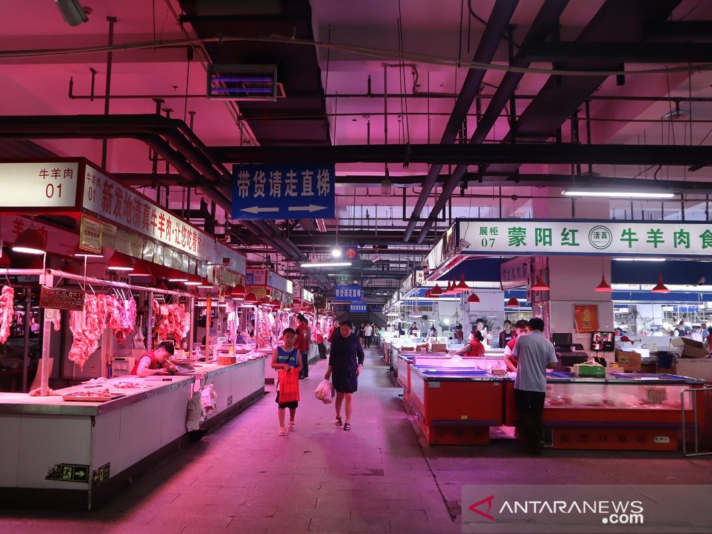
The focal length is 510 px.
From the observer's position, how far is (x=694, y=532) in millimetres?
4369

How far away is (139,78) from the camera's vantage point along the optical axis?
7.96 metres

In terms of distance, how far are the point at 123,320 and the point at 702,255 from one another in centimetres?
915

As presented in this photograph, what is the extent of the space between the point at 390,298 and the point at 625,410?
29.1 metres

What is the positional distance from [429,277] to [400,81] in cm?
554

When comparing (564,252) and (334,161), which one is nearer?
(334,161)

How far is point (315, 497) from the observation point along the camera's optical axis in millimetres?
5267

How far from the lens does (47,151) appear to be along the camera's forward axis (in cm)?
921

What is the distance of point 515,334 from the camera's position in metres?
12.6

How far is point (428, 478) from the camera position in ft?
19.8

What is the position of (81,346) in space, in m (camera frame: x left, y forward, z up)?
(3.47, 6.30, -1.00)

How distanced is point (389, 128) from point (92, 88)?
5.50m

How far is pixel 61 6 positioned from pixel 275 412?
27.1 feet

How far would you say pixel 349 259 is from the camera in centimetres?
1419

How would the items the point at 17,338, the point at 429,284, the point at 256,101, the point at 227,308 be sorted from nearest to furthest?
the point at 256,101 → the point at 17,338 → the point at 227,308 → the point at 429,284

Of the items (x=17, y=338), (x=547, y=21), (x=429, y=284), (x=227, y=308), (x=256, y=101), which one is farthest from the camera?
(x=429, y=284)

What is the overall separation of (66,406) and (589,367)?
7246 mm

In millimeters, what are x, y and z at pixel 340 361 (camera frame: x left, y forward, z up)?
(275, 8949, -1672)

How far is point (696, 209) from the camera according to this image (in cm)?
1588

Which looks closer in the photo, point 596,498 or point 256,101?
point 596,498

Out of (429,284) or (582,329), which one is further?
(429,284)

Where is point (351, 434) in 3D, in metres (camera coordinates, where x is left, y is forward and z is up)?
(0.08, 8.38, -2.77)

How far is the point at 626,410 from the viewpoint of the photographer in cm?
757
